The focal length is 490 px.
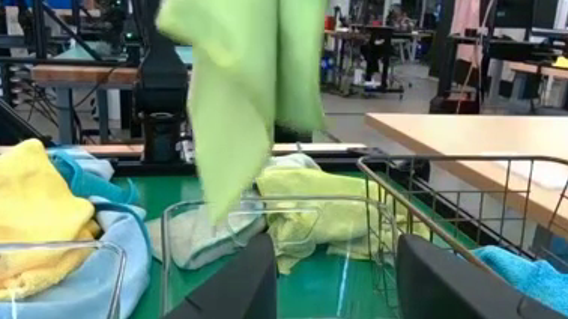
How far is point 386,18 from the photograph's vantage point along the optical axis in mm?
5409

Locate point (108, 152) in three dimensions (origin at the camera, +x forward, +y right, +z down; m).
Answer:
(0.812, -0.291, -0.011)

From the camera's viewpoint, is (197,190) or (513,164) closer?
(197,190)

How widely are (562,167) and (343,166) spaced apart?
0.39 meters

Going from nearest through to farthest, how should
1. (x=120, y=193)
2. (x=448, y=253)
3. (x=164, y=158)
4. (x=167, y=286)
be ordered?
1. (x=448, y=253)
2. (x=167, y=286)
3. (x=120, y=193)
4. (x=164, y=158)

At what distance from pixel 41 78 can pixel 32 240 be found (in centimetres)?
183.1

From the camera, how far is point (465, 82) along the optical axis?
445.4cm

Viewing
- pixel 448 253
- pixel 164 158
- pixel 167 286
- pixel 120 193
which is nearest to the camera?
pixel 448 253

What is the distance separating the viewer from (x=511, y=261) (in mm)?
357

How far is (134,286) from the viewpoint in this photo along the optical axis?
1.338ft

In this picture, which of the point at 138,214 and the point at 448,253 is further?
the point at 138,214

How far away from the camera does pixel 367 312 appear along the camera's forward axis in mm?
435

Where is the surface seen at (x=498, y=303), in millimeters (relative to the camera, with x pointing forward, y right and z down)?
(70, 31, 21)

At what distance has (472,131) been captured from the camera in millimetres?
1098

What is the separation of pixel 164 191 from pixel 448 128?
69.3 centimetres

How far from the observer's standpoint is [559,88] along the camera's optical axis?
12.164 ft

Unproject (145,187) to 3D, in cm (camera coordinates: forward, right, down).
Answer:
(70.3, -20.0, 4.1)

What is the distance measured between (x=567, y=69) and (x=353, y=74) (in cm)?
227.2

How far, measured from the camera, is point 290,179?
0.56 meters

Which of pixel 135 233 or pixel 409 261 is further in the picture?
pixel 135 233

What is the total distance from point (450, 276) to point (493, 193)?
704mm

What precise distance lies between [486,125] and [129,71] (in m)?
1.59

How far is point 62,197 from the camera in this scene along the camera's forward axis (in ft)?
1.72
